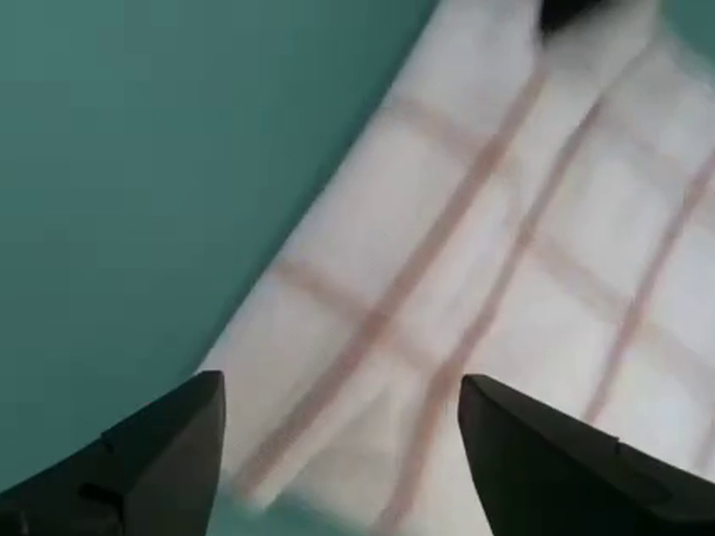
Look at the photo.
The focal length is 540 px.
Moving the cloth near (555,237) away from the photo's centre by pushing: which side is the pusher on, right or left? left
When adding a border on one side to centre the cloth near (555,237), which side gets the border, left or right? right
